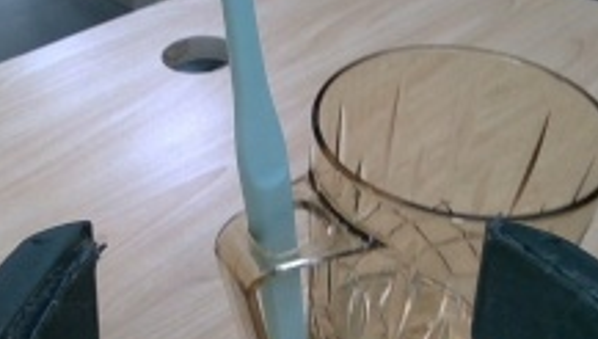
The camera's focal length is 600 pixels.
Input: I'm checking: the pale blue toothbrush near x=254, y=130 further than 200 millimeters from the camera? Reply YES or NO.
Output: NO.
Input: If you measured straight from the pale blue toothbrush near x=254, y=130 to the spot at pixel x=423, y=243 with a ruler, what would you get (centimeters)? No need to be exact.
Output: 5 centimeters.
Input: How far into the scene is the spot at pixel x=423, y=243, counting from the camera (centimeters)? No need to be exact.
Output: 15 centimeters.
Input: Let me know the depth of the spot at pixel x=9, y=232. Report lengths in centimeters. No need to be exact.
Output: 26 centimeters.
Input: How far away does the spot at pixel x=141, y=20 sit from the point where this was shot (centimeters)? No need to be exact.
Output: 44 centimeters.
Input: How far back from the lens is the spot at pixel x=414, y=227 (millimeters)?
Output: 147 millimeters.
